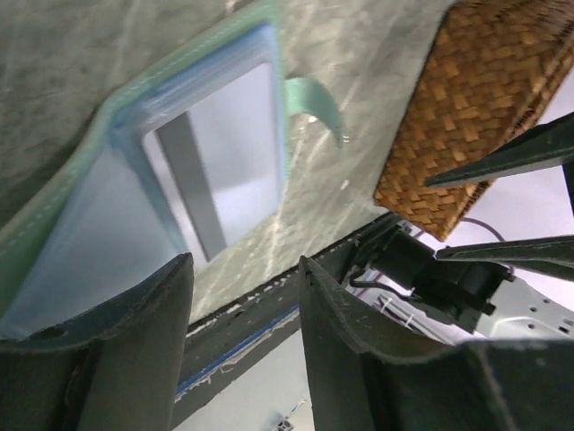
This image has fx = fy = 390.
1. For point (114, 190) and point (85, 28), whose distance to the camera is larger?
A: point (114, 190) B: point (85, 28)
A: point (114, 190)
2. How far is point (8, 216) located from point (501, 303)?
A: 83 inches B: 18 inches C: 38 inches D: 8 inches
B: 18 inches
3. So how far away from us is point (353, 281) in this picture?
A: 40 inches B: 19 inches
B: 19 inches
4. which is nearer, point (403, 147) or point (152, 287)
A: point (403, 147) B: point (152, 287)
B: point (152, 287)
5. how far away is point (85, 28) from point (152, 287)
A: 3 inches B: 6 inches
A: 3 inches
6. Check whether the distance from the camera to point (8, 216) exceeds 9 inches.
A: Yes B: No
B: No
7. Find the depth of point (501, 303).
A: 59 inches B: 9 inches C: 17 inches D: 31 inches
C: 17 inches
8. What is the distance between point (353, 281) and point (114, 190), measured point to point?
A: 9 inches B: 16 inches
B: 16 inches
